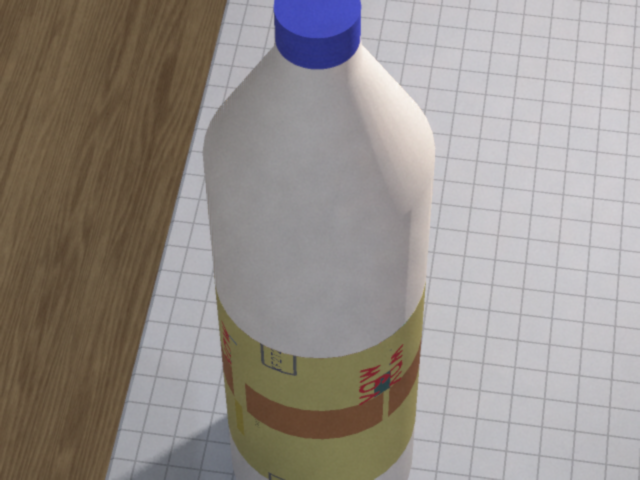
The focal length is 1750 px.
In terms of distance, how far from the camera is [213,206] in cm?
65.8

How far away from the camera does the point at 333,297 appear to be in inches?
26.11

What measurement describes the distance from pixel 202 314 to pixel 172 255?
41 mm

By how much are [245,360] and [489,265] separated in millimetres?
227

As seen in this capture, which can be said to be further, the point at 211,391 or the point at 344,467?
the point at 211,391

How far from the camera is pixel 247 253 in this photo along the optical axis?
0.655 metres

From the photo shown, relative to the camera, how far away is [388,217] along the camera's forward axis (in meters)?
0.638

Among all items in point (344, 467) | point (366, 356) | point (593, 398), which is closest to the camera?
point (366, 356)

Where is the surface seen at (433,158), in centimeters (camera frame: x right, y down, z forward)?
(4.3, -3.1, 65.6)

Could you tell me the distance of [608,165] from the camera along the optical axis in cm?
95.1

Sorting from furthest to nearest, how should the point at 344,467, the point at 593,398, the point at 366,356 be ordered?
the point at 593,398 > the point at 344,467 > the point at 366,356

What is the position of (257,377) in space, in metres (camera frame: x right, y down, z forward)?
(-0.026, 0.057, 0.726)

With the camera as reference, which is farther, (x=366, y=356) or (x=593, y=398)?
(x=593, y=398)

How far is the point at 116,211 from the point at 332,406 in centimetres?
113.8

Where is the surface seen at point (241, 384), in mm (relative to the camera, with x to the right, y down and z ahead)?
(-33, 62, 744)

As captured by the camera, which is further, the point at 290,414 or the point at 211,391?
the point at 211,391

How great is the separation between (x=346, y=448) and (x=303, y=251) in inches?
5.89

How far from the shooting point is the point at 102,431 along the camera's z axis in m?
1.685

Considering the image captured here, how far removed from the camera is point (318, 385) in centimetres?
71.4

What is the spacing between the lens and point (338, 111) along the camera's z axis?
613mm

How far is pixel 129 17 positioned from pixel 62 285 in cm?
37.5

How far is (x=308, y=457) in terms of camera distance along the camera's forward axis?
76.4cm

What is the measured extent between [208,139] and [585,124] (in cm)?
36.4
